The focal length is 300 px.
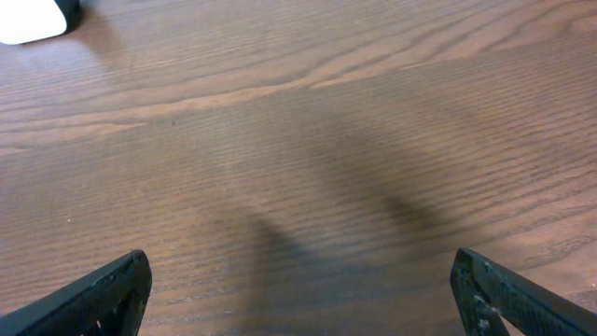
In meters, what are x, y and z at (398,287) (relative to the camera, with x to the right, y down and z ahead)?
(0.053, 0.062, 0.156)

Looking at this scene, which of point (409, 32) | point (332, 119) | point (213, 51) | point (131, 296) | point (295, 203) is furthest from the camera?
point (213, 51)

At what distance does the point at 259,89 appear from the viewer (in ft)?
0.852

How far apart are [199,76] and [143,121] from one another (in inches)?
2.61

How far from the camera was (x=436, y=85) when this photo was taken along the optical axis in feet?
0.771

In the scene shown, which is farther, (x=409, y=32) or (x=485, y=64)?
(x=409, y=32)

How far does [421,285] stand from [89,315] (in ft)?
0.473

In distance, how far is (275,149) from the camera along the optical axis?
219mm

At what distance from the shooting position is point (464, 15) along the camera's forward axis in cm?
28.4

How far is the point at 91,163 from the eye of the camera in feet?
0.770

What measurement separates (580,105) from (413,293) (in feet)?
0.591

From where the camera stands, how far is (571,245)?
157 millimetres

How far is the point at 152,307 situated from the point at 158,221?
0.175 feet

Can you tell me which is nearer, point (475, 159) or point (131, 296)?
point (131, 296)

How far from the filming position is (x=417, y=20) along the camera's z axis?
0.946 ft

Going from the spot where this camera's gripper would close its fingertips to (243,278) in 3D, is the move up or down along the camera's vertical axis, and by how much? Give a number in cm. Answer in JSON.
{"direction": "down", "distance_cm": 2.8}

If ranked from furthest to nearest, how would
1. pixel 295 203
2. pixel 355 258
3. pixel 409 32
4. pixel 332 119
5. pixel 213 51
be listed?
pixel 213 51 → pixel 409 32 → pixel 332 119 → pixel 295 203 → pixel 355 258

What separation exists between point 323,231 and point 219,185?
3.07 inches

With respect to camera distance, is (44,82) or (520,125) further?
(44,82)

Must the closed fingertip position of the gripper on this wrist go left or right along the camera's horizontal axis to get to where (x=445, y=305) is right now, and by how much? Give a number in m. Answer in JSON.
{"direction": "right", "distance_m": 0.074}

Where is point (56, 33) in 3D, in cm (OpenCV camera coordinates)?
(-29.3, -16.3, 36.7)

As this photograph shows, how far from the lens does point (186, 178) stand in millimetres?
214

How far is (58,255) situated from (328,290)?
0.173m

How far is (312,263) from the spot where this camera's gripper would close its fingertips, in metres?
0.077

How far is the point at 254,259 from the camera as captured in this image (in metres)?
0.174

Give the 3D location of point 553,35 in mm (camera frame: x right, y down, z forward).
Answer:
(216, -110, 251)

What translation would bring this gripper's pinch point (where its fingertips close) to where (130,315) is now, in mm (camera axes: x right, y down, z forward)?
(-47, 7, -9)
